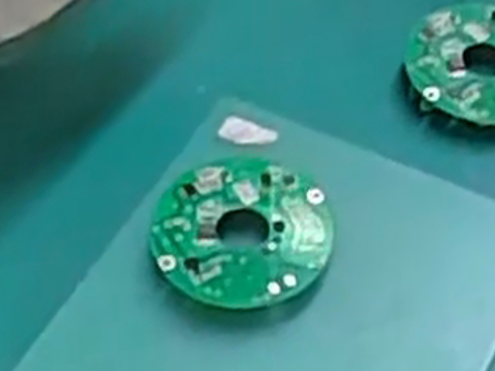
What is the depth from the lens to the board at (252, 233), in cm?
45.6
